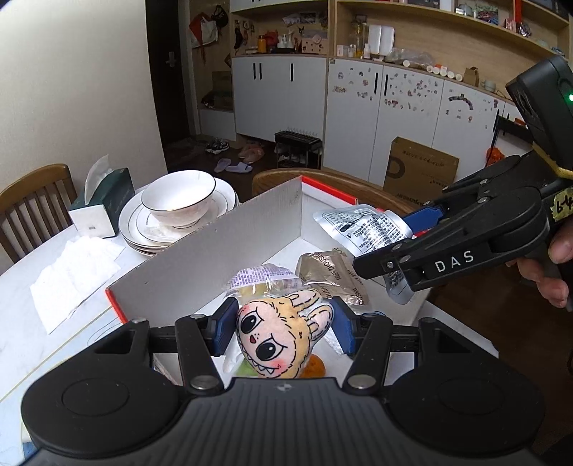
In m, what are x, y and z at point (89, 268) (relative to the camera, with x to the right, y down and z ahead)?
(-0.320, 0.048, 0.357)

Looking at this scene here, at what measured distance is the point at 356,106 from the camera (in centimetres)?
164.2

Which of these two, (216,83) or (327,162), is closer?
(327,162)

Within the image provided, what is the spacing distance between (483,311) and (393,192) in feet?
3.066

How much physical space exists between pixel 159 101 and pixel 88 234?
2660mm

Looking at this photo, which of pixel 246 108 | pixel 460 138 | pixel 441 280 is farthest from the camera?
pixel 246 108

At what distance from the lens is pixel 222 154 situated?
249.7cm

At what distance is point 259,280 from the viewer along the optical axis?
0.262m

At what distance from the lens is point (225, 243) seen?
30.4cm

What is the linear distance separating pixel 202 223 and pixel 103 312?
0.203m

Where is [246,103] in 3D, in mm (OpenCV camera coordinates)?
(-344, -1239, 2232)

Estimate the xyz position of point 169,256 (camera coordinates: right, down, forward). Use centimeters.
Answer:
(-11.3, 1.8, 24.9)

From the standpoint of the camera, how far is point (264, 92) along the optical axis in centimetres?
203.7

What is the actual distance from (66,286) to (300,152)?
6.396ft

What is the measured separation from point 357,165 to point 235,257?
1.766 m

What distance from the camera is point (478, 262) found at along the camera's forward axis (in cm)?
9.8

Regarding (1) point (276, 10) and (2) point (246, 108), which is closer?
(1) point (276, 10)

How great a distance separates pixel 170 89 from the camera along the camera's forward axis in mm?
2431

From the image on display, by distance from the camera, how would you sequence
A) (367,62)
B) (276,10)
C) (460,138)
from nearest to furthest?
(460,138) → (367,62) → (276,10)

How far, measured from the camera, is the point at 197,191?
0.407 meters

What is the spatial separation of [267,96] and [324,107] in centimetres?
55.6

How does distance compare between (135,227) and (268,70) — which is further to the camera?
(268,70)

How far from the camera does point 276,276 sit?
0.882ft
